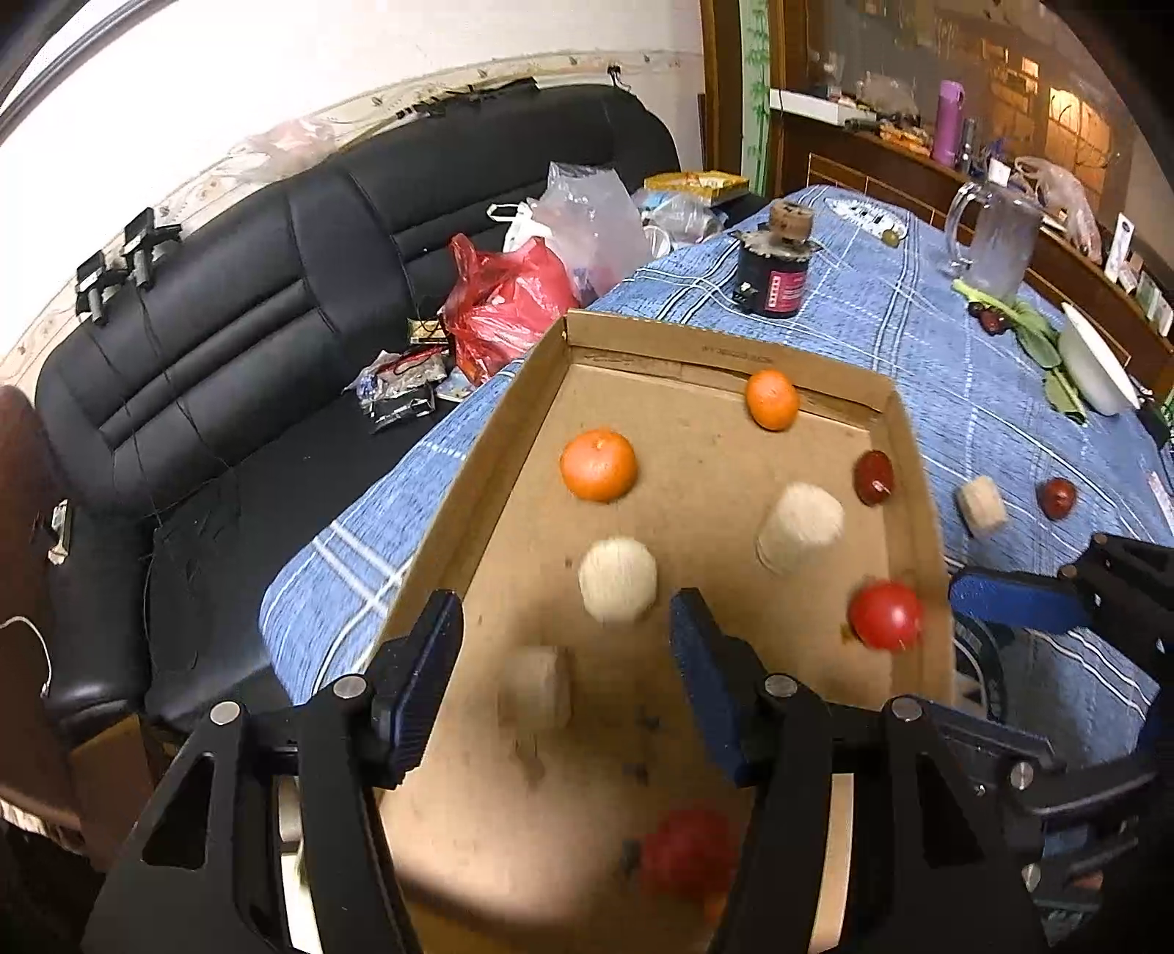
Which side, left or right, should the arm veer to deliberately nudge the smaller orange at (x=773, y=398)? right
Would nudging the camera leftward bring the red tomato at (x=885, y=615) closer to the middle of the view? no
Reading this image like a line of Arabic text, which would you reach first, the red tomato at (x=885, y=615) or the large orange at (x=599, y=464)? the red tomato
